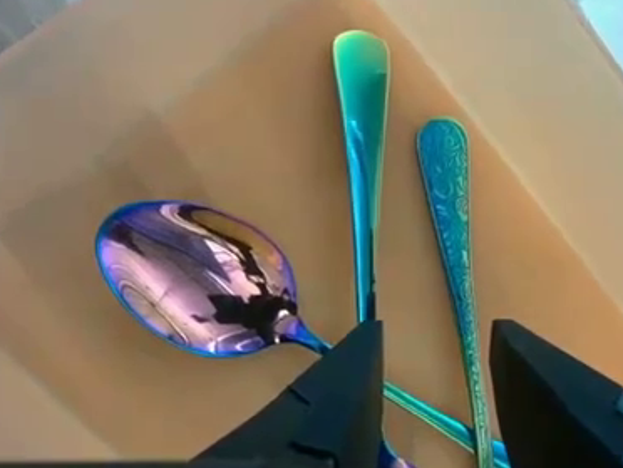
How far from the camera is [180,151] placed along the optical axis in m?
0.19

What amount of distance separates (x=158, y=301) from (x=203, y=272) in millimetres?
15

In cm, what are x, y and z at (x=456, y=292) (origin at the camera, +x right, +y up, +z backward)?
(5.3, -2.1, -19.4)

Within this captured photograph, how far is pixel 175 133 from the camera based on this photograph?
188 millimetres

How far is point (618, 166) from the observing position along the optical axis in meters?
0.21

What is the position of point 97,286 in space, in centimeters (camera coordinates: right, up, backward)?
(-6.6, -1.7, -18.3)

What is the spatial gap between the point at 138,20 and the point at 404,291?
12.5 cm

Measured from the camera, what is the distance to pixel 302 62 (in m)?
0.19

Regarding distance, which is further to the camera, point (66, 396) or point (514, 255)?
point (514, 255)

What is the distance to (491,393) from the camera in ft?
0.64

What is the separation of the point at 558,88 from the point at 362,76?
82 mm

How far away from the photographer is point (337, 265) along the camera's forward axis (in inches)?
7.57

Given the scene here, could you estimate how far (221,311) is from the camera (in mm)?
166

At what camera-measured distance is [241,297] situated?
0.551 ft

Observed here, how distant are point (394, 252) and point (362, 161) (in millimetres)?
35

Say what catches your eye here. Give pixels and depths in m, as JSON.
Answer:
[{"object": "purple-bowled spoon", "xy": [200, 301], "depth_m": 0.164}, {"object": "orange tray", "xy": [64, 158], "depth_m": 0.184}]
